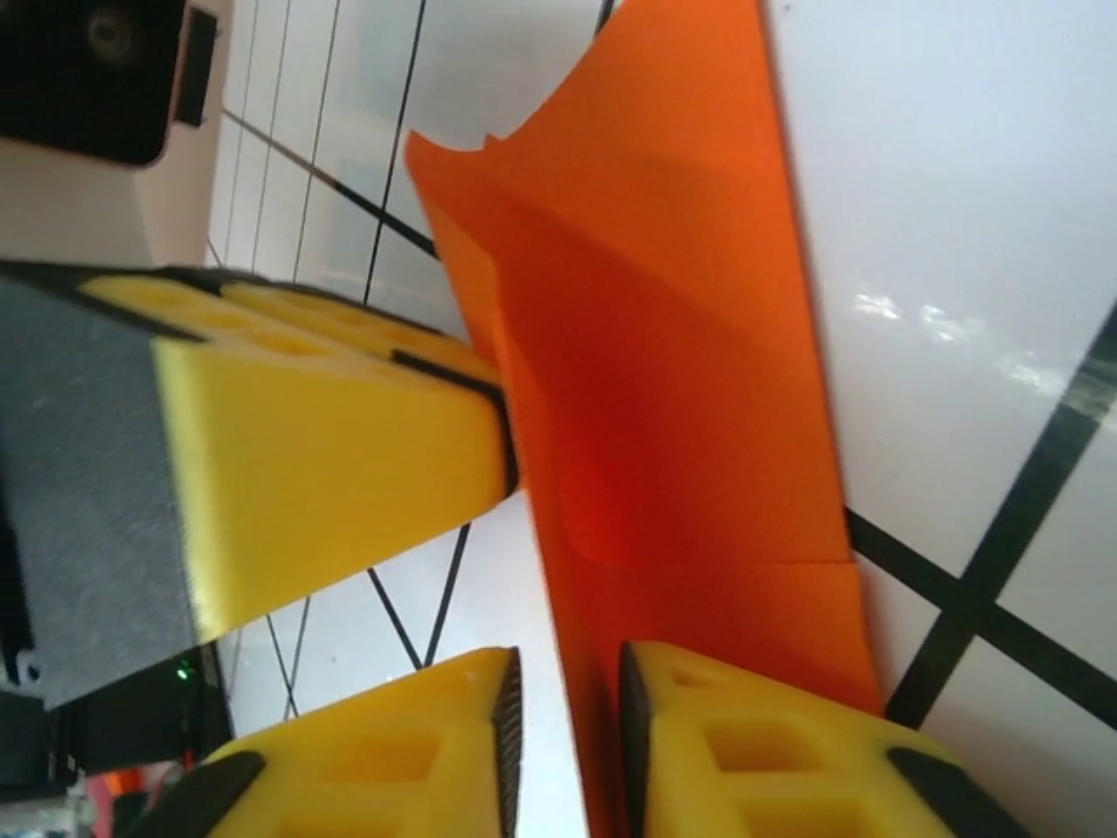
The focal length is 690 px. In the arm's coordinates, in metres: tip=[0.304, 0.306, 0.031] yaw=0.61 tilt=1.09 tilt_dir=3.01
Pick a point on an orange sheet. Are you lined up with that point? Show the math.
Orange sheet: at (618, 245)
Going straight down, the gripper lands at: (595, 677)
Offset right in the image: about -0.003 m
Offset up in the image: about 0.068 m
Image right, in the arm's axes = (cos(yaw), sin(yaw)) = (cos(0.61), sin(0.61)) = (0.820, 0.573)
Image up, in the arm's axes = (-sin(yaw), cos(yaw)) = (-0.573, 0.820)
Move = offset right * image right + offset up * image up = -0.003 * (0.820, 0.573) + 0.068 * (-0.573, 0.820) = (-0.041, 0.054) m
Goal = tip + move = (0.304, 0.306) + (-0.041, 0.054) = (0.263, 0.360) m
Length of the move = sqrt((-0.041)^2 + 0.054^2) = 0.068 m
Lined up (within 0.02 m)? 0.068 >= 0.02, so no
